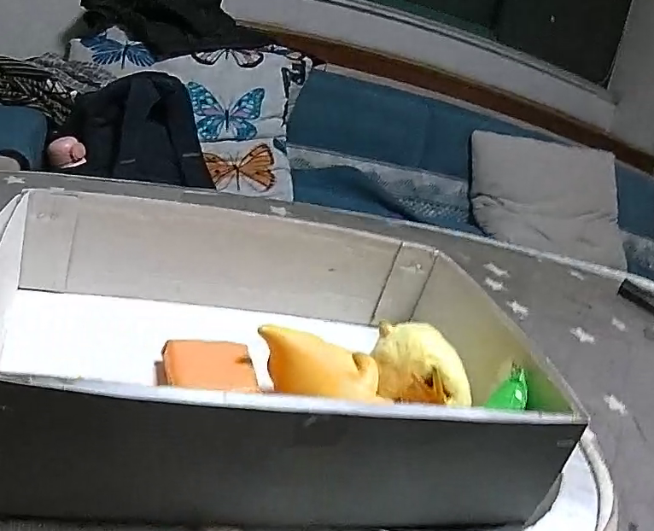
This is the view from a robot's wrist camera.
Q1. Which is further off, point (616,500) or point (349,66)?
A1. Point (349,66)

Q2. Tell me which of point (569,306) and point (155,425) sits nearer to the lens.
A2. Point (155,425)

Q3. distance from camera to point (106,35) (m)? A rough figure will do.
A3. 1.58 m

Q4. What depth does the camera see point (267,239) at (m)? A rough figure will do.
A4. 0.39 m

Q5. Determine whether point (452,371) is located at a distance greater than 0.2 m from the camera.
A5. Yes

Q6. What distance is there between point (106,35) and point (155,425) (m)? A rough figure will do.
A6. 1.63 m

